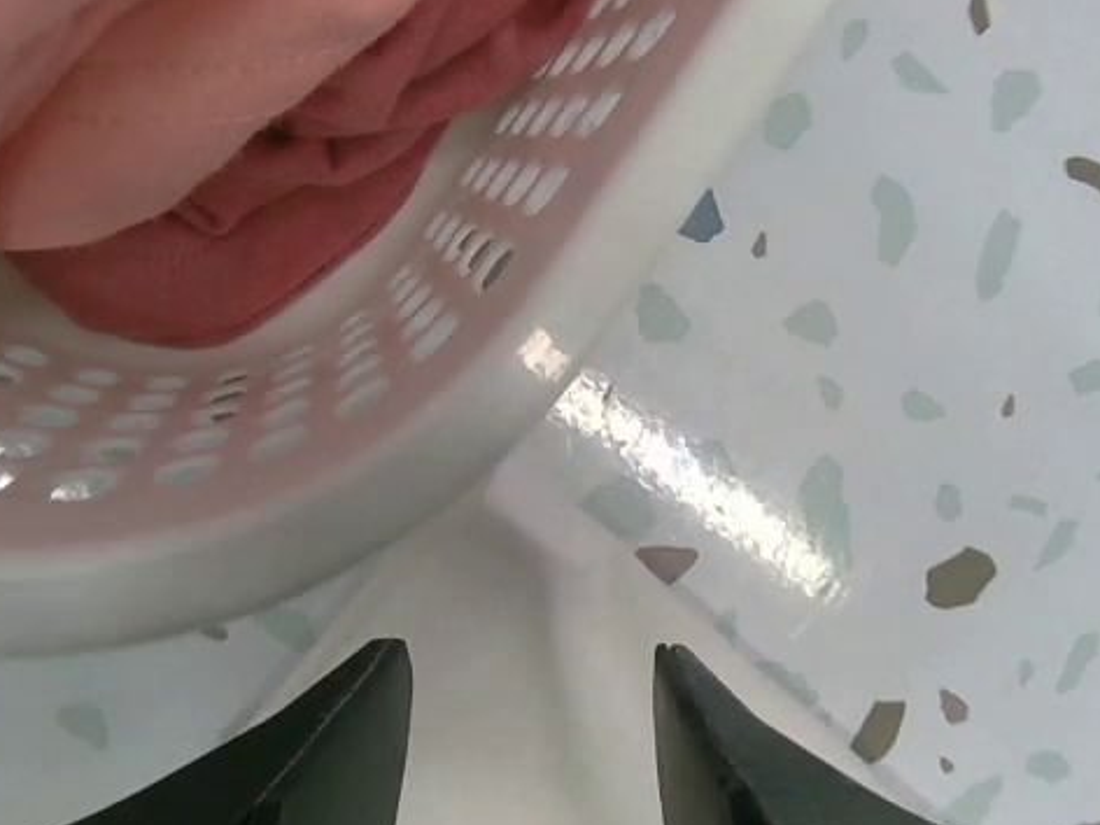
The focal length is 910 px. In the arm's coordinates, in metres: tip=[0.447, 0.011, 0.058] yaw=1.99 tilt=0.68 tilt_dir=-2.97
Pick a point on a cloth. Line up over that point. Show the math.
Cloth: at (187, 280)
Where the gripper would land: (495, 587)
Offset right in the picture ≈ -0.053 m
Offset up in the picture ≈ 0.061 m
Picture right, in the arm's axes = (cos(yaw), sin(yaw)) = (cos(1.99), sin(1.99)) = (-0.407, 0.913)
Picture up, in the arm's axes = (-sin(yaw), cos(yaw)) = (-0.913, -0.407)
Move = offset right × picture right + offset up × picture up = -0.053 × (-0.407, 0.913) + 0.061 × (-0.913, -0.407) = (-0.034, -0.073) m
Goal = tip + move = (0.447, 0.011) + (-0.034, -0.073) = (0.413, -0.062) m
Length of the move = √((-0.034)² + (-0.073)²) = 0.081 m
Lined up to begin with (within 0.02 m)? 0.081 ≥ 0.02, so no
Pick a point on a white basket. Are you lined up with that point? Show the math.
White basket: at (43, 485)
Where the gripper would land: (495, 587)
Offset right in the picture ≈ -0.061 m
Offset up in the picture ≈ 0.034 m
Picture right, in the arm's axes = (cos(yaw), sin(yaw)) = (cos(1.99), sin(1.99)) = (-0.407, 0.913)
Picture up, in the arm's axes = (-sin(yaw), cos(yaw)) = (-0.913, -0.407)
Move = offset right × picture right + offset up × picture up = -0.061 × (-0.407, 0.913) + 0.034 × (-0.913, -0.407) = (-0.006, -0.070) m
Goal = tip + move = (0.447, 0.011) + (-0.006, -0.070) = (0.441, -0.059) m
Length of the move = √((-0.006)² + (-0.070)²) = 0.070 m
Lined up (within 0.02 m)? 0.070 ≥ 0.02, so no
